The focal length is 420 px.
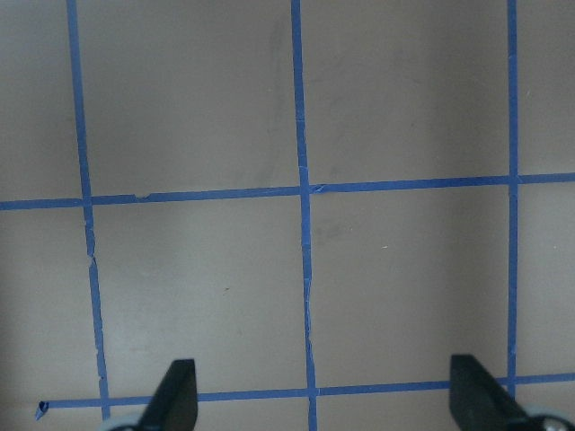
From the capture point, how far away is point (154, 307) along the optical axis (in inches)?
18.83

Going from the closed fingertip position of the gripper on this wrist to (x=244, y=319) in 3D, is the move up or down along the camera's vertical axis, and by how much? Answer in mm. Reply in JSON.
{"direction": "down", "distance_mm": 61}

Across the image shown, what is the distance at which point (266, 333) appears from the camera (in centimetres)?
48.4

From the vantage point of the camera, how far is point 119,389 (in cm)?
48.7

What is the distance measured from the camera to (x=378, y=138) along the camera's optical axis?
0.463m

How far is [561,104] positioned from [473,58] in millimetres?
113

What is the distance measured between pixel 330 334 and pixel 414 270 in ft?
0.401

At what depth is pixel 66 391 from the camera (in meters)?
0.487

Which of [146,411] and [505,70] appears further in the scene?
[505,70]

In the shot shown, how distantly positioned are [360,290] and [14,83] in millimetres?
446

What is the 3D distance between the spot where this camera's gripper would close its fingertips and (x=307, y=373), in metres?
0.353

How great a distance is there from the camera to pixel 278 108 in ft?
1.503

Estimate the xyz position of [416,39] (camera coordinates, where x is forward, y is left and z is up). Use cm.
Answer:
(45.2, -13.8, 19.3)

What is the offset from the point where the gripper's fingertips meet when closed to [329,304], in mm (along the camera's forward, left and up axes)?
(321, -35, -44)

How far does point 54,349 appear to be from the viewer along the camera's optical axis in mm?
481

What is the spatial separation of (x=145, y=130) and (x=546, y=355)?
0.531m

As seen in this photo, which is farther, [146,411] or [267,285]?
[267,285]

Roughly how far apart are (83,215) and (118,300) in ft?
0.339

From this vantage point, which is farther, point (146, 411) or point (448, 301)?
point (448, 301)

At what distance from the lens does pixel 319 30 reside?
17.70 inches

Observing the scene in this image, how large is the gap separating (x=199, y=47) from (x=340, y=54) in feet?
0.501

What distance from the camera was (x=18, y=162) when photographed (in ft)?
1.506

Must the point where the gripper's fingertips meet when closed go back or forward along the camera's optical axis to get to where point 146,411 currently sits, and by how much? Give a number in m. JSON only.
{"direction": "back", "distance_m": 0.047}

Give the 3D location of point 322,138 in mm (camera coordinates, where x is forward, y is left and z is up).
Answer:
(462, -37, 87)

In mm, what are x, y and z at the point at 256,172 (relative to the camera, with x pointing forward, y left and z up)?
(465, 36, 49)
